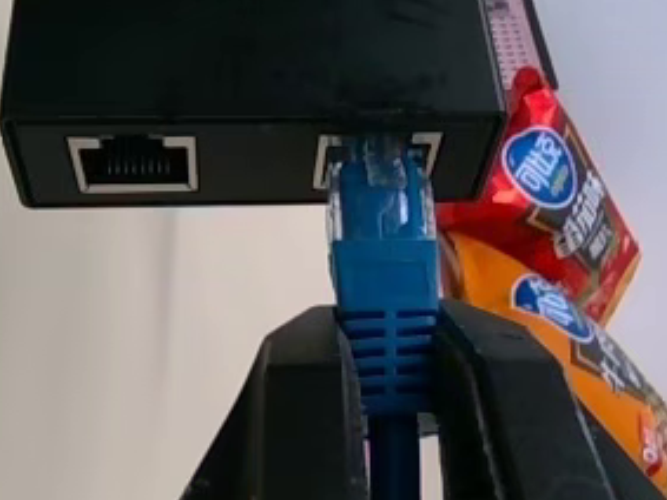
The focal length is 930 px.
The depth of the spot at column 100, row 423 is 8.6 in.
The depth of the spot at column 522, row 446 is 2.8 in.
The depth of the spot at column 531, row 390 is 3.1 in.
